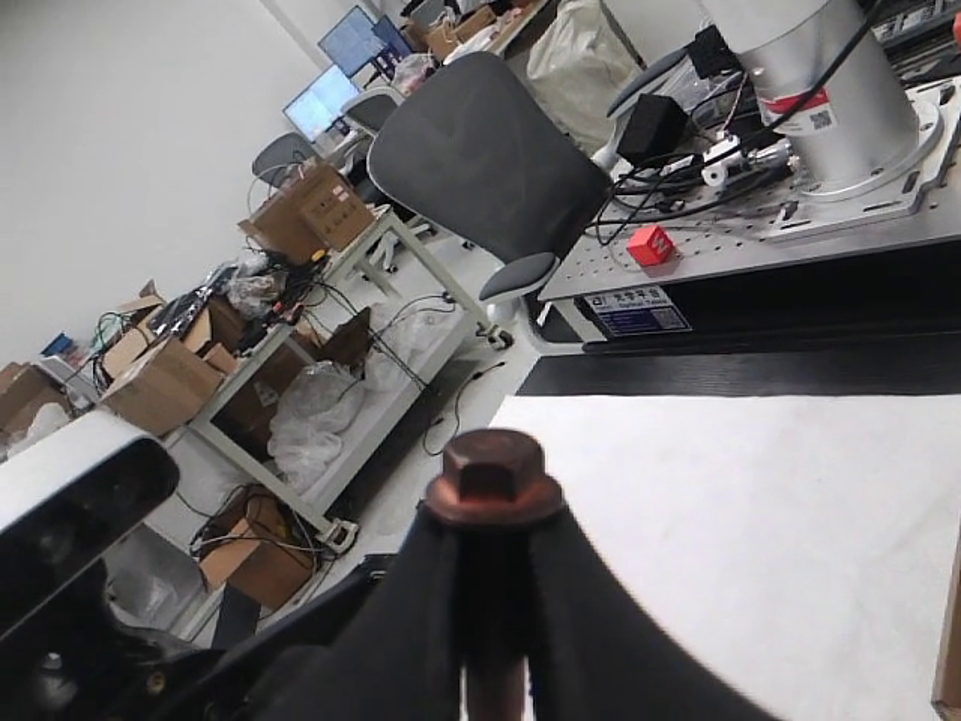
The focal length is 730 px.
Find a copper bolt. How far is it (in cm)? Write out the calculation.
Location: (496, 481)
Edges: (495, 430), (495, 526)
Apparent span = 526 - 430 = 96 px
Actual span ~ 1.4 cm
Distance = focal length * actual span / apparent span = 730 * 1.4 / 96 = 10.6 cm
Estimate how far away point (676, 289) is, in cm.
76.3
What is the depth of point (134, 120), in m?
4.458
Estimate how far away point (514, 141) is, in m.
1.811
